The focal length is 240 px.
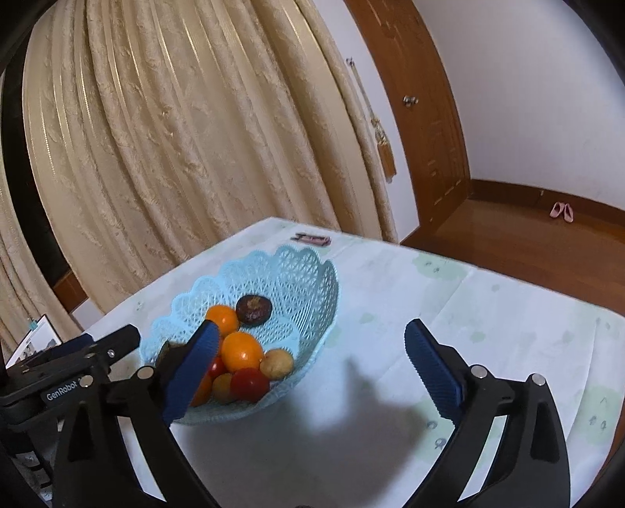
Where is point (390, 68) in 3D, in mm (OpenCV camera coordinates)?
(483, -1128, 1056)

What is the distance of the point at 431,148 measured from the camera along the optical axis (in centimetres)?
139.2

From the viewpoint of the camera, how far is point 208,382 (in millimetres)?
170

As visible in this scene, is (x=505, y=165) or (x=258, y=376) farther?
(x=505, y=165)

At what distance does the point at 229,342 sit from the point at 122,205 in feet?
2.25

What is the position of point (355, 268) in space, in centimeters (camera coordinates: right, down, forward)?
(5.5, 1.4, 28.4)

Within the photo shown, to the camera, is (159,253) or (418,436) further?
(159,253)

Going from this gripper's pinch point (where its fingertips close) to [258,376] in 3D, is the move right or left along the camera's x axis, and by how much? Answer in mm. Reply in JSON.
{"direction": "left", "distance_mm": 40}

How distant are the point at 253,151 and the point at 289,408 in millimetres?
746

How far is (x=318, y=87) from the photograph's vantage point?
2.345 ft

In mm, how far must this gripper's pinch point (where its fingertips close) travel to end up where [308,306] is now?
102

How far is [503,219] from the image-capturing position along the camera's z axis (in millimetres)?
1410

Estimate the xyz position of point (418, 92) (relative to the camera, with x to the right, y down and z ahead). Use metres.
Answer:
(0.728, -1.102, 1.221)

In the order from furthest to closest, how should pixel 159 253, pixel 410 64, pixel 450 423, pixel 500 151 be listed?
1. pixel 500 151
2. pixel 410 64
3. pixel 159 253
4. pixel 450 423

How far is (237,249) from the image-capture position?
1.603ft

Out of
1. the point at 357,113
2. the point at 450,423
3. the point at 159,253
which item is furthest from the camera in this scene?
the point at 357,113

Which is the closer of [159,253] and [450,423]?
[450,423]

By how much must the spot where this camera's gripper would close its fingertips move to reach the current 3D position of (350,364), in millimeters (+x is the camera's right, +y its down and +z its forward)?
(30, 48, 42)

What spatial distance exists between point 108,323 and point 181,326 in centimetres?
34.5

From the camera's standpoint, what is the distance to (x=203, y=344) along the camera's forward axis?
0.09 m

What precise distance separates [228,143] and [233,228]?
0.29 meters

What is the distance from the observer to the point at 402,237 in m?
1.38

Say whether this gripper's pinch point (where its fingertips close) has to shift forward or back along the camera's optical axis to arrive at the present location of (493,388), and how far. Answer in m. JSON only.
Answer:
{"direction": "back", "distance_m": 0.078}

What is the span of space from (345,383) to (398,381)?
3.9cm

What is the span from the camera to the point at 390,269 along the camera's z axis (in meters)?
0.26

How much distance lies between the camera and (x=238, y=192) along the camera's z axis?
0.78 m

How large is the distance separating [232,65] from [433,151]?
140.0 centimetres
